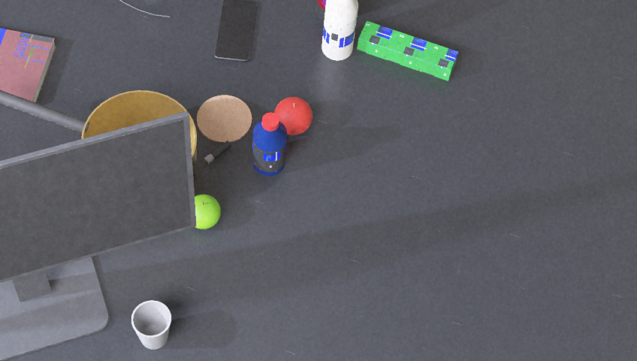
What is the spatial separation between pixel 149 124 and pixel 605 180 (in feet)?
3.110

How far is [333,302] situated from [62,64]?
2.302 ft

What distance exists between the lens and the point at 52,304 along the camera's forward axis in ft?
7.115

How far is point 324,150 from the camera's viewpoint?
2356 mm

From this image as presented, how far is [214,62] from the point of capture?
2438 millimetres

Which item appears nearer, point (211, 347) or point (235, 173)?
point (211, 347)

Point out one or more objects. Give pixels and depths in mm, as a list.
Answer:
- plug [218,152]: 2327 mm
- coaster [224,119]: 2373 mm

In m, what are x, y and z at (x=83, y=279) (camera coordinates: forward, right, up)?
(2.195, -0.405, -0.170)

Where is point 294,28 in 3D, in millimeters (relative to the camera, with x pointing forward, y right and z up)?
(2487, -48, 297)

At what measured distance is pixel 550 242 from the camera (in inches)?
90.11

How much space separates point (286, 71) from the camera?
243.6cm

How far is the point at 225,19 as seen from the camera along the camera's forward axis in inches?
97.53

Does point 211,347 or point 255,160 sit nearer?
point 211,347

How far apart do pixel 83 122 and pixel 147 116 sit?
0.145m

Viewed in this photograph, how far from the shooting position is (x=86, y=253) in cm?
207.7

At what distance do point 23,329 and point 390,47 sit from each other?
0.858 meters

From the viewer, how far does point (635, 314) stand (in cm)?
222.9

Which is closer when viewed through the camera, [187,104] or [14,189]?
[14,189]
